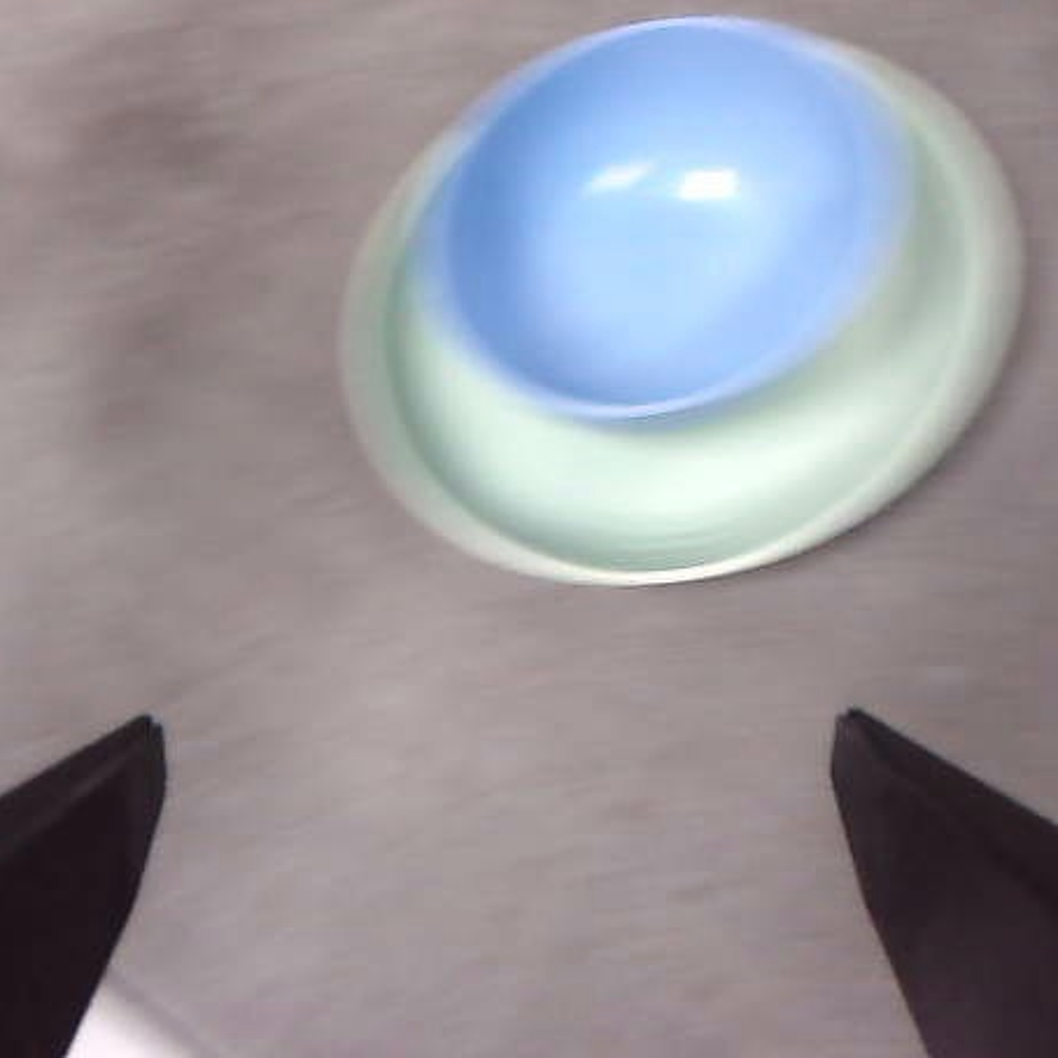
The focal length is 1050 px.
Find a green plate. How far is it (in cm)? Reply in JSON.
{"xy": [667, 511], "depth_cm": 32.9}
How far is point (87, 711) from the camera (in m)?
0.356
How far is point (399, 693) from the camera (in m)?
0.333
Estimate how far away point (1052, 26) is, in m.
0.365
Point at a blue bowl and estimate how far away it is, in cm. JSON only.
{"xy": [667, 206], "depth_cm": 37.2}
